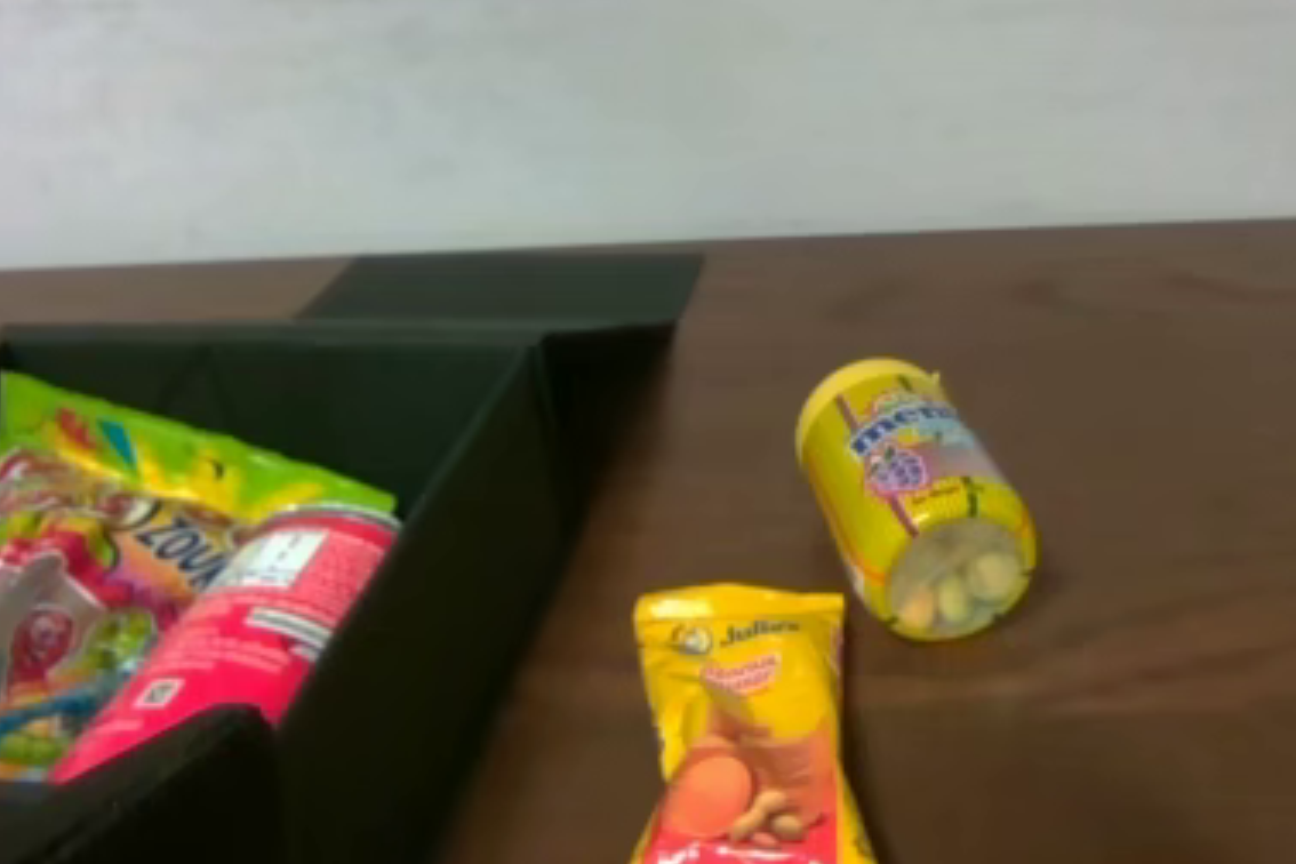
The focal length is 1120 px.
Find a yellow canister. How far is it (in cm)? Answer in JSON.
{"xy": [927, 512], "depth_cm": 31.2}
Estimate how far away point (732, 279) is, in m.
0.572
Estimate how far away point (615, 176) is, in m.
0.607
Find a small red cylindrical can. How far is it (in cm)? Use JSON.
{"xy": [234, 656], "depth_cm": 25.5}
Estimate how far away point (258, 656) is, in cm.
25.6
